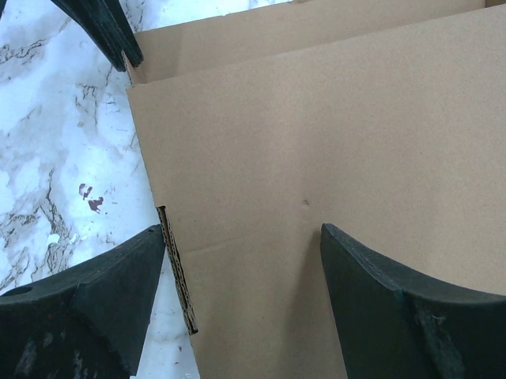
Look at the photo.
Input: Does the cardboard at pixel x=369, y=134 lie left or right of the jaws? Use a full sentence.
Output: For alignment with the cardboard at pixel x=369, y=134, the direction of travel is right.
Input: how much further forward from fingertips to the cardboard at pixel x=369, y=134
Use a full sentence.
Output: The fingertips would draw level with the cardboard at pixel x=369, y=134 after a forward move of 38 mm.
